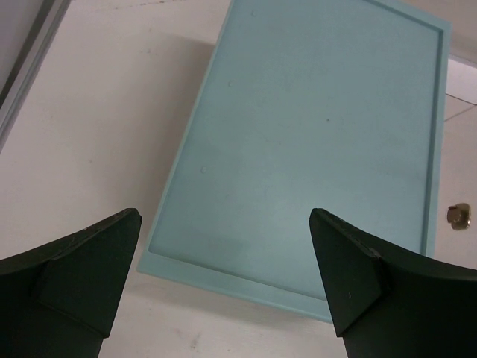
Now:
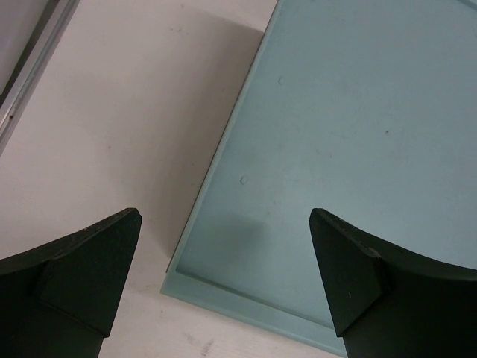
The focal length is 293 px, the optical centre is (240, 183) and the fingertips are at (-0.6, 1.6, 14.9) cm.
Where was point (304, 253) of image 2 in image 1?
[261, 229]
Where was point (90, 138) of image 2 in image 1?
[72, 154]
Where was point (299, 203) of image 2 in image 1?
[255, 187]
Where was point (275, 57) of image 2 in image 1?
[225, 64]
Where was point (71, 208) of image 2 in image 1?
[57, 218]
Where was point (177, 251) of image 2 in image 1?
[149, 234]
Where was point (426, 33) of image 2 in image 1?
[354, 35]
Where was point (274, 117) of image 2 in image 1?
[227, 114]
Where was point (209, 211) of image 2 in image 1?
[174, 199]
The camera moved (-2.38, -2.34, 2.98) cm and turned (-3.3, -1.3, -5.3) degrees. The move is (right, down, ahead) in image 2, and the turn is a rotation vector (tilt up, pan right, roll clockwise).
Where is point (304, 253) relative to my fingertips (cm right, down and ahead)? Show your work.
Match in image 1: (261, 229)
Lens distortion: small
Without the rotation = (261, 229) rotated by (3.3, 1.3, 5.3) degrees = (264, 214)
Shift in x = 264 − 304 = -40 px
Pixels from centre = 264 − 240 = 24 px
Depth = (focal length × move right − pixels from centre × move ahead) ÷ shift = (293 × (-2.38) − 24 × 2.98) ÷ (-40) = (-697.34 − 71.52) ÷ (-40) = -768.86 ÷ (-40) = 19.2 cm
Right of the camera = (x − centre x) × depth ÷ focal length = (304 − 240) × 19.2 ÷ 293 = 4.2 cm
Down from the camera = (y − centre y) × depth ÷ focal length = (253 − 183) × 19.2 ÷ 293 = 4.6 cm
Offset = (right, down, depth) − fingertips = (4.2, 4.6, 19.2) − (-0.6, 1.6, 14.9) = (4.8, 3.0, 4.3) cm
Between the fingers? no
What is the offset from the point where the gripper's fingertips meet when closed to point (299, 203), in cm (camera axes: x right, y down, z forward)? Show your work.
Match in image 1: (255, 187)
Lens distortion: small
Without the rotation = (255, 187) rotated by (3.3, 1.3, 5.3) degrees = (262, 172)
Shift in x = 262 − 299 = -37 px
Pixels from centre = 262 − 240 = 22 px
Depth = (focal length × move right − pixels from centre × move ahead) ÷ shift = (293 × (-2.38) − 22 × 2.98) ÷ (-37) = (-697.34 − 65.56) ÷ (-37) = -762.9 ÷ (-37) = 20.6 cm
Right of the camera = (x − centre x) × depth ÷ focal length = (299 − 240) × 20.6 ÷ 293 = 4.1 cm
Down from the camera = (y − centre y) × depth ÷ focal length = (203 − 183) × 20.6 ÷ 293 = 1.4 cm
Offset = (right, down, depth) − fingertips = (4.1, 1.4, 20.6) − (-0.6, 1.6, 14.9) = (4.7, -0.2, 5.7) cm
Between the fingers? no
